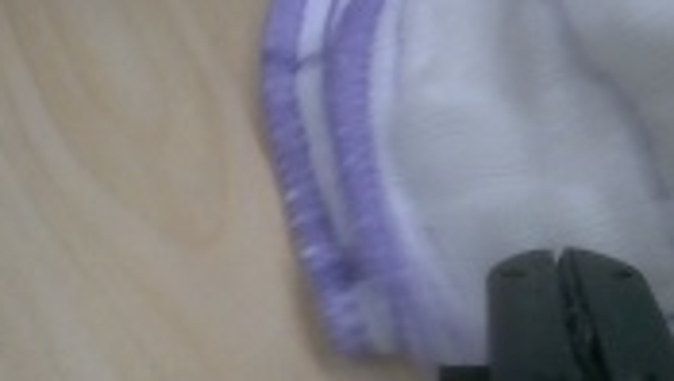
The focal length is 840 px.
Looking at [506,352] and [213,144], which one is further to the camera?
[213,144]

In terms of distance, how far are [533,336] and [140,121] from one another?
8.7 centimetres

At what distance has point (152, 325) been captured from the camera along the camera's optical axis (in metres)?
0.13

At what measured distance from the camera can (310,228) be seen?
118mm

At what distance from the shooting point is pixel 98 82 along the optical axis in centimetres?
14.9

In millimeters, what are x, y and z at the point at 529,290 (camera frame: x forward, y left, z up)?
(89, -21, -11)

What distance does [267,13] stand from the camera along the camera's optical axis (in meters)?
0.15

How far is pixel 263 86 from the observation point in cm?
14.2

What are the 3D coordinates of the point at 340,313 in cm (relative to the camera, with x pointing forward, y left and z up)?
(11.0, -0.1, -1.6)

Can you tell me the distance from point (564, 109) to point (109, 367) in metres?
0.08

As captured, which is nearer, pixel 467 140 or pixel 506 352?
pixel 506 352

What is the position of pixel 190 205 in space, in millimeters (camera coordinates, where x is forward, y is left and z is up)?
(139, 22, -3)

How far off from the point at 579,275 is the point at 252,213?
5.1 cm

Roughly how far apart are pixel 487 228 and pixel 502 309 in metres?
0.03

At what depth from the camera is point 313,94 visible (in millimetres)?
131

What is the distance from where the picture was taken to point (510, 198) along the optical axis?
114 millimetres

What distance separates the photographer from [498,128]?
120 mm

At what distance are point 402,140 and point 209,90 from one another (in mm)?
44

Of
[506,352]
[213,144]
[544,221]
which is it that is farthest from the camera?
[213,144]

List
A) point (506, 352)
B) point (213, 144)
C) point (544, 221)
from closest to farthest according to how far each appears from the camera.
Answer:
point (506, 352) → point (544, 221) → point (213, 144)

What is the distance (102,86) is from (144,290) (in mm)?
37

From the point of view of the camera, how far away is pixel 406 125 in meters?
0.12

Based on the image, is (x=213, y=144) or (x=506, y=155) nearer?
(x=506, y=155)
